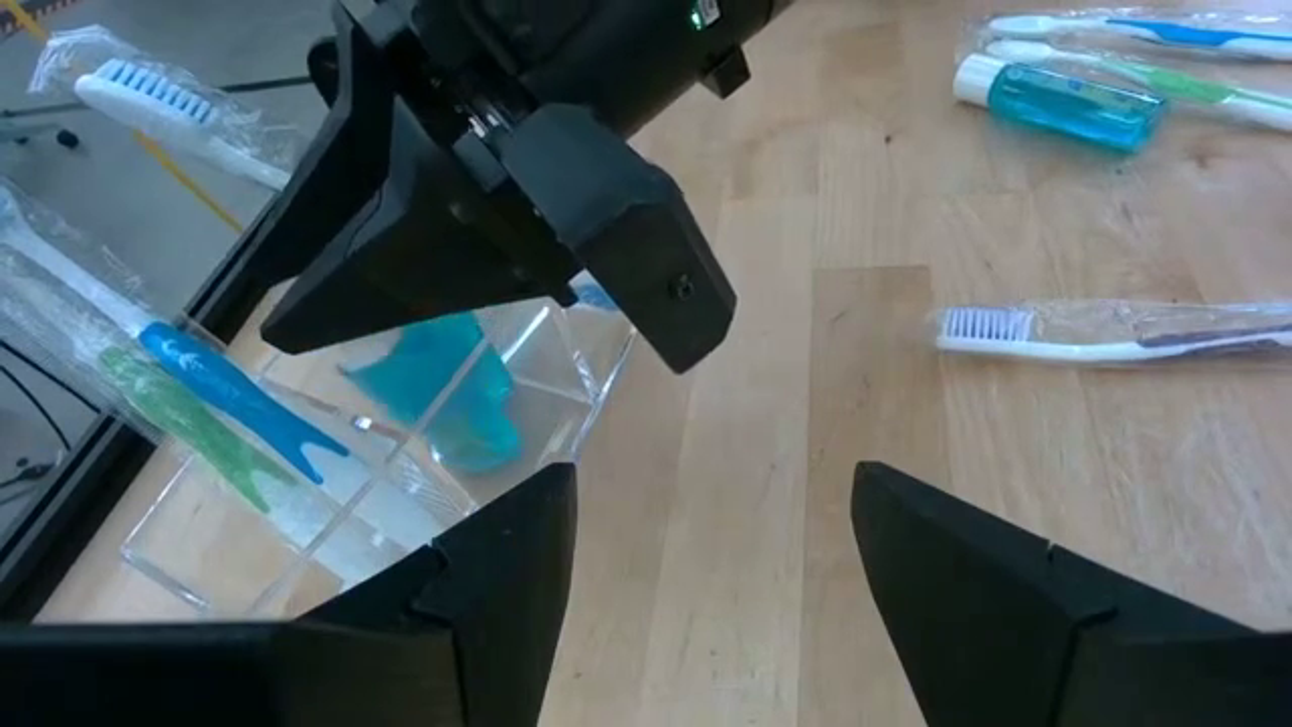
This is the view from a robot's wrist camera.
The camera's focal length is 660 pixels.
In a horizontally flipped copy of this photo, which side of the small blue bottle at <1105, 114> would the toothbrush at <128, 91> be on: left or right?
(A) left (B) right
Answer: (B) right
From the camera's view, to catch the toothbrush at <128, 91> before it topples sideways into the small blue bottle at <1105, 114>, put the support on its right or left side?
(A) left (B) right
Answer: (B) right
